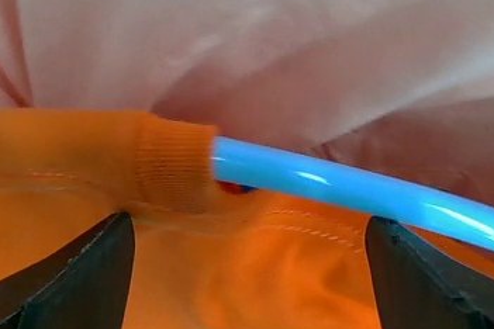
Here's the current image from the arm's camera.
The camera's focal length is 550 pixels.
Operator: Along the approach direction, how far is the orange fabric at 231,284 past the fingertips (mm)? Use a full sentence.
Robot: Counting only the direction the gripper points, the orange fabric at 231,284 is ahead of the jaw tips by 13 mm.
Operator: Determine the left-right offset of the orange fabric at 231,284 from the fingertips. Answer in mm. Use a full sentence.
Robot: To be in line with the orange fabric at 231,284, the fingertips should slide 9 mm left.
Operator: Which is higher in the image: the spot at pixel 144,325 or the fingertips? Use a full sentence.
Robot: The fingertips are higher in the image.
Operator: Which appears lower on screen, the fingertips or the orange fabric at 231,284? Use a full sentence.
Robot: In the photo, the orange fabric at 231,284 appears lower than the fingertips.
